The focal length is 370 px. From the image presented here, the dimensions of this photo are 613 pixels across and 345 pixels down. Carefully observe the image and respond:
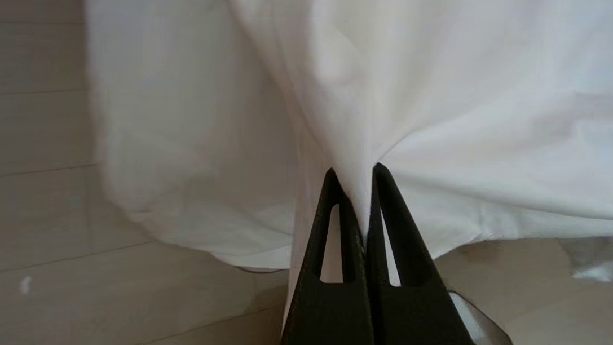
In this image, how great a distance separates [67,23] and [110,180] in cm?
83.2

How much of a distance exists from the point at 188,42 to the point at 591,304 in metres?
1.218

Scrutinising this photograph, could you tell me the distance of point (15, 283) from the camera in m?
0.702

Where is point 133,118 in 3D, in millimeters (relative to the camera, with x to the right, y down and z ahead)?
(-146, -46, 321)

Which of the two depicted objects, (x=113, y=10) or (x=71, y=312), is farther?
(x=71, y=312)

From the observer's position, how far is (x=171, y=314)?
0.745 m

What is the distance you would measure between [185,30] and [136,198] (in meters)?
0.156

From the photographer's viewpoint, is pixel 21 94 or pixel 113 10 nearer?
pixel 113 10

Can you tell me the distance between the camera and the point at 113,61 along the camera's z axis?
329mm

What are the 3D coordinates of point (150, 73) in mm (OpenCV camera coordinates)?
(-134, -86, 328)

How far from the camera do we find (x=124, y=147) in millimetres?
320

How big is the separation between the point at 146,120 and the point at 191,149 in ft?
0.144

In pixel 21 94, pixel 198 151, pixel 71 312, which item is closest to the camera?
pixel 198 151

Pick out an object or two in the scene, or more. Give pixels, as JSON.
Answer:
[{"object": "duvet", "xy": [414, 93]}]

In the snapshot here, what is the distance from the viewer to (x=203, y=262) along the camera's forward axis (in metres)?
0.800

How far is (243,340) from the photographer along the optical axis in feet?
2.488

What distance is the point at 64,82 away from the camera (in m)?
0.883

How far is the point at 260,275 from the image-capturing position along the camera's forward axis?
0.817 meters
